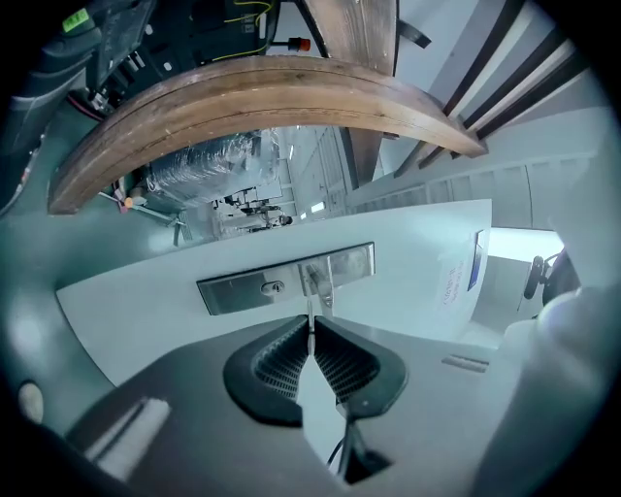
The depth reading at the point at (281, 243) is 23.1 cm.
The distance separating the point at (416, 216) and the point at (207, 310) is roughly 47.6 cm.
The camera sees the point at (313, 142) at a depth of 320.7 cm.
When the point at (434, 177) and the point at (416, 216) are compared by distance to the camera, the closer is the point at (416, 216).
